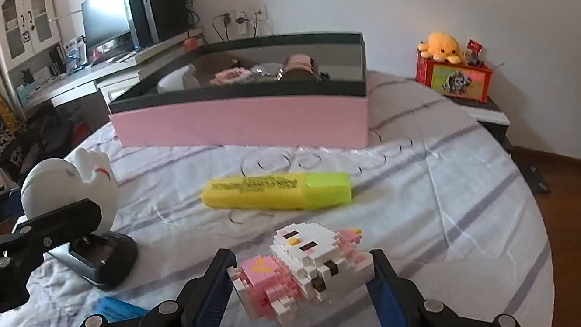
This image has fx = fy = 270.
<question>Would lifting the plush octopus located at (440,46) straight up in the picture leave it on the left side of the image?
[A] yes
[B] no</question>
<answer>B</answer>
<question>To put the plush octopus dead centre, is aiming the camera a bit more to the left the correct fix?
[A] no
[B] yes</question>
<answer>A</answer>
